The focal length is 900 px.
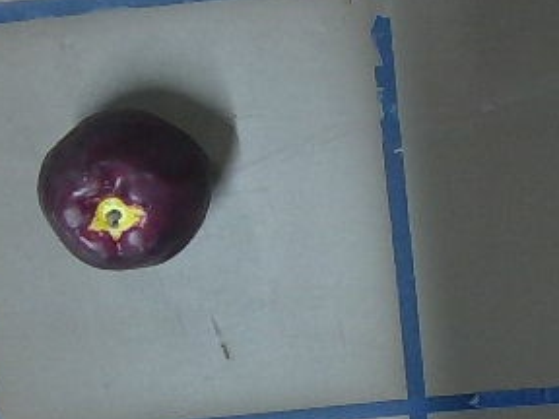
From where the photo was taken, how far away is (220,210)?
477 millimetres

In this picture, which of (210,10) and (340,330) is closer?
(210,10)

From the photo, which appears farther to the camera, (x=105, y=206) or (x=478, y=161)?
(x=478, y=161)

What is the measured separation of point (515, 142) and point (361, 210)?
0.087 meters

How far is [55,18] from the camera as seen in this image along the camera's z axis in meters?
0.454

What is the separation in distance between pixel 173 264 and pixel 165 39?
0.393 ft

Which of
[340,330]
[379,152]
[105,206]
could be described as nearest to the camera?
[105,206]

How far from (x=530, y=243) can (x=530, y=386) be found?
0.275 feet

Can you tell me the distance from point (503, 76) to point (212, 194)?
0.162m

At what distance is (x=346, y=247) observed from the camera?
476 millimetres

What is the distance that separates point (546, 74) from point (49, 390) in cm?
31.9

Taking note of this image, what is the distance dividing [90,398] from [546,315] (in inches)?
10.07

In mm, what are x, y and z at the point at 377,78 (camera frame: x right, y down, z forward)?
(49, -66, 449)

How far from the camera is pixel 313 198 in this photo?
471mm

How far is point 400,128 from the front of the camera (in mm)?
455

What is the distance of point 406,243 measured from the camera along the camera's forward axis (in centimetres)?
47.3

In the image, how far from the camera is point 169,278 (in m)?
0.491

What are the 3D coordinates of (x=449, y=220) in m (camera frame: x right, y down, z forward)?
(0.089, 0.006, 0.467)

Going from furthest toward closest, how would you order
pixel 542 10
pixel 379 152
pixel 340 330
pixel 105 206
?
1. pixel 340 330
2. pixel 379 152
3. pixel 542 10
4. pixel 105 206

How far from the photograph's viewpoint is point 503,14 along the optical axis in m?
0.433

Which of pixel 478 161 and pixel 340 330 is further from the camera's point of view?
pixel 340 330

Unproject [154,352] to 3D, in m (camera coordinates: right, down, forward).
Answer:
(-0.068, 0.078, 0.504)

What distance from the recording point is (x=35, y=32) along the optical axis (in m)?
0.457
